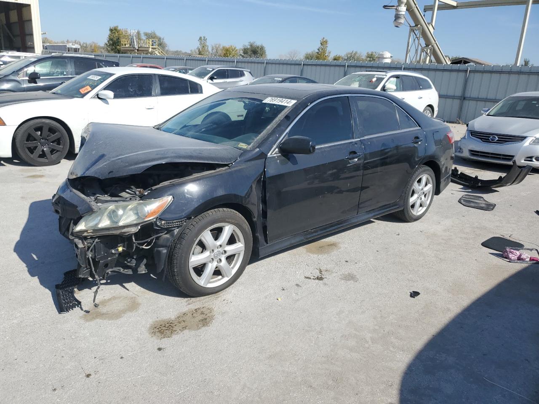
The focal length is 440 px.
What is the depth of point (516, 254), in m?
4.633
